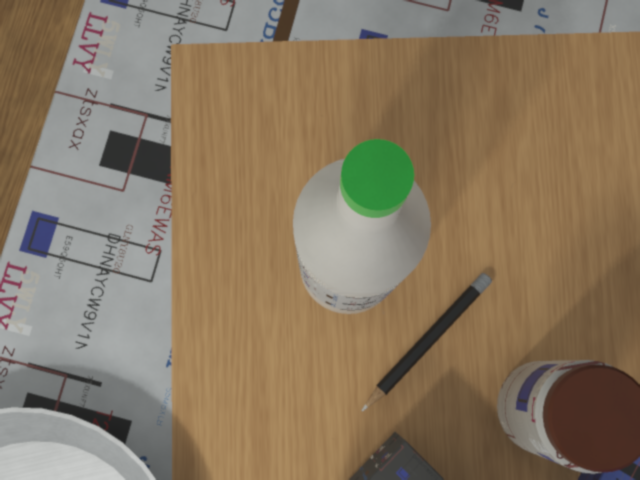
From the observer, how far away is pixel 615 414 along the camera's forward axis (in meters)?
0.480

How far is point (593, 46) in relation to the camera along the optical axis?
2.146 ft

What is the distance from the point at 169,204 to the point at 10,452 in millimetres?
220

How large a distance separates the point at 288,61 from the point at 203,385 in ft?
0.873

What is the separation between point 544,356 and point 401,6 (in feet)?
0.994

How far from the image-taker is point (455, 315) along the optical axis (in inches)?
24.02

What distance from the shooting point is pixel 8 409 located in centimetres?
56.4

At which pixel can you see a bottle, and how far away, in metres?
(360, 227), 0.370 metres

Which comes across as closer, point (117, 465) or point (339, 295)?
point (339, 295)

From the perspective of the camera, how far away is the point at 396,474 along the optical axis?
0.530 m

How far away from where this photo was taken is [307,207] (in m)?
0.425

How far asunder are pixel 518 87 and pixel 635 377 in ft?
0.802

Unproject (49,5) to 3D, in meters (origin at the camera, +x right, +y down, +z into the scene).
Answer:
(-0.532, -0.461, 1.579)

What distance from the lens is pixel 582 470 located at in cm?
49.3

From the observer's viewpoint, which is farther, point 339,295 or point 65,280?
point 65,280

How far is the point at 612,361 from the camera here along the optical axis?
0.615 meters

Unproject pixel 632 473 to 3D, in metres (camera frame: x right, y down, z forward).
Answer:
(0.219, 0.164, 0.564)

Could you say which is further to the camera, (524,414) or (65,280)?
(65,280)

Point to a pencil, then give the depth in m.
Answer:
[429,338], 0.607 m
